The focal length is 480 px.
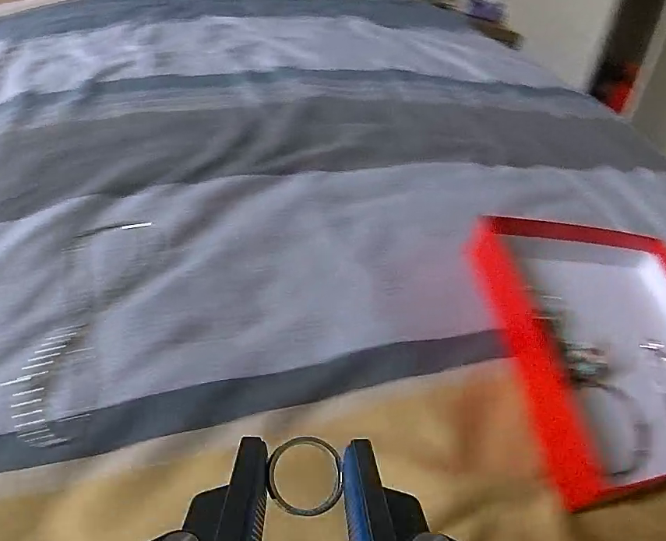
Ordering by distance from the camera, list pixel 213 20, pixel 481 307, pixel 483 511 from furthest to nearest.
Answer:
pixel 213 20 → pixel 481 307 → pixel 483 511

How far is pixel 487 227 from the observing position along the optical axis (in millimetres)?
325

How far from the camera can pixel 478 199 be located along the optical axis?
412 millimetres

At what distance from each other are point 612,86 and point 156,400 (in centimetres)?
186.4

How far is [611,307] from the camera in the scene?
34.9 centimetres

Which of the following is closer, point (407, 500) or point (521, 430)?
point (407, 500)

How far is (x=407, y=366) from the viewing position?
0.27 meters

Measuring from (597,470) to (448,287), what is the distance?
162mm

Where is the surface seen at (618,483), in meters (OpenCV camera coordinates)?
(0.179, 0.124, 0.236)

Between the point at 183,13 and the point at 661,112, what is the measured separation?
162.8 cm

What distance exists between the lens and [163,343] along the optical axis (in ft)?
0.82

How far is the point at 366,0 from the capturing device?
3.604 ft

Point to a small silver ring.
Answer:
(306,473)

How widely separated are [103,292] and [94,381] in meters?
0.06

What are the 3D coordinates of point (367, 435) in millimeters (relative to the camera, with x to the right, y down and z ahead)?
(18, 82, 230)

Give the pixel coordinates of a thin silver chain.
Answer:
(61, 375)

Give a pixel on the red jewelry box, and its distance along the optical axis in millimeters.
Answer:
(520, 360), 278 millimeters

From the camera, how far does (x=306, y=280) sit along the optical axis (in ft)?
1.01

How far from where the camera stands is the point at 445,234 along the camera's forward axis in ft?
1.22

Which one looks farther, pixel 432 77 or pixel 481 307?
pixel 432 77

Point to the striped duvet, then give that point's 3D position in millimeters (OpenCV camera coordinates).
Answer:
(139, 125), at (-185, -145, 426)
